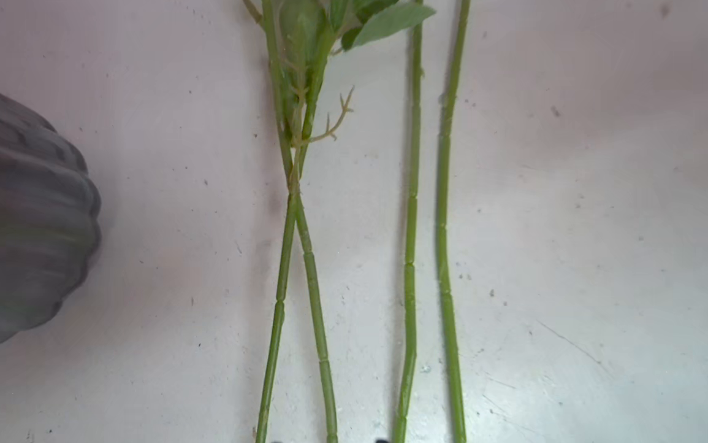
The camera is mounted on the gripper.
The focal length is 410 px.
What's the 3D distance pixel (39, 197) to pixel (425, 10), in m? approx. 0.195 meters
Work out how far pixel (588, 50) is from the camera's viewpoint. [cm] approx. 27.7 centimeters
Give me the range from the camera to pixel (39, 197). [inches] approx. 5.8 inches
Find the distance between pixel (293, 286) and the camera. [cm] approx. 21.7 centimeters
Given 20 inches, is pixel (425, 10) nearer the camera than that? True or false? true
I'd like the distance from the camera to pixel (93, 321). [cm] approx. 19.3 centimeters
